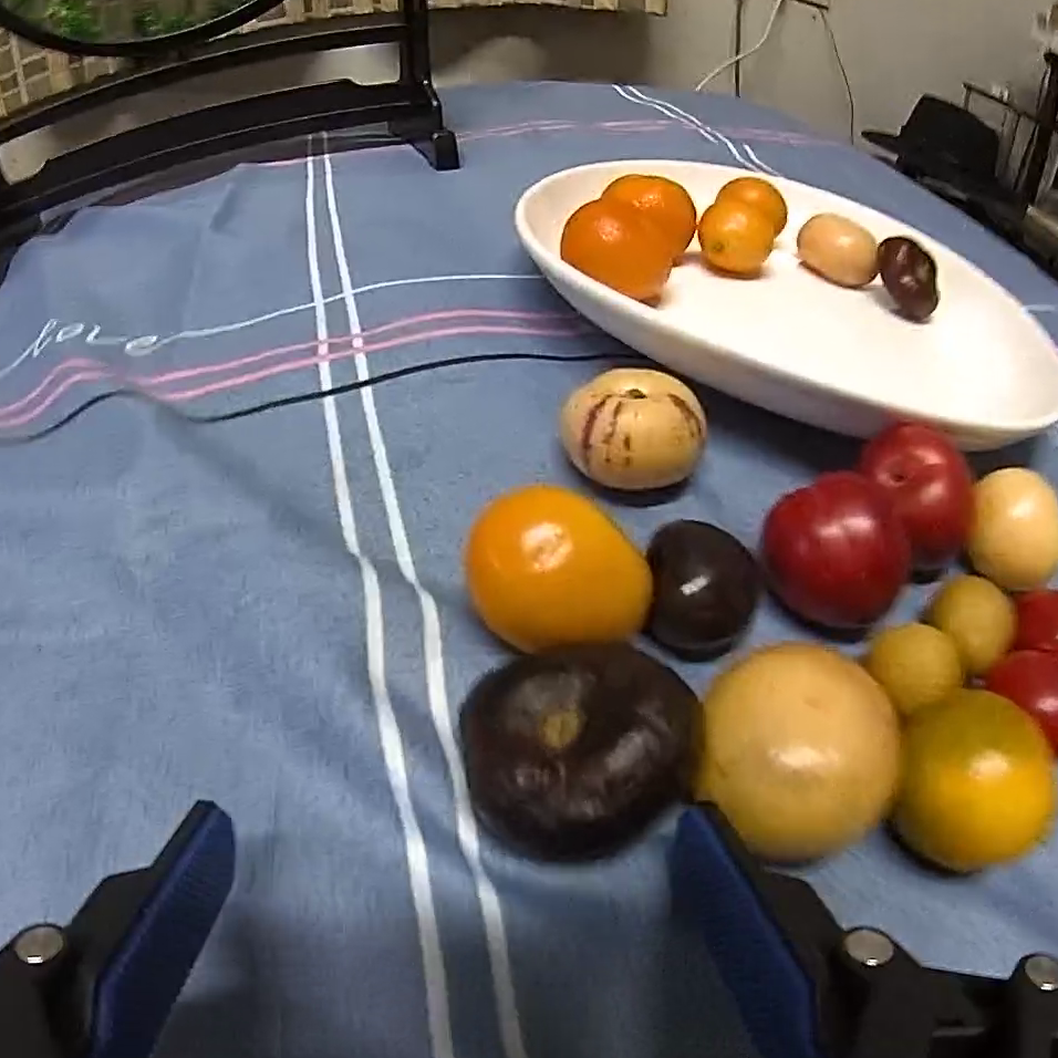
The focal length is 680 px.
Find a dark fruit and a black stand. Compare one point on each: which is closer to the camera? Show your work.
Dark fruit: at (578, 745), depth ≈ 11.6 cm
Black stand: at (7, 216), depth ≈ 35.8 cm
Comparison: 11.6 < 35.8
Closer to the camera: dark fruit
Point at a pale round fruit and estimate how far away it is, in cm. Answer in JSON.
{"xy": [799, 765], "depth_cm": 10.8}
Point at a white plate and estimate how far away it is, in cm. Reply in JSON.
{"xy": [812, 350], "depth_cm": 22.8}
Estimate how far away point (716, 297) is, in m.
0.250
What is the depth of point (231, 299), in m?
0.272
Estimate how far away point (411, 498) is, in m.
0.193
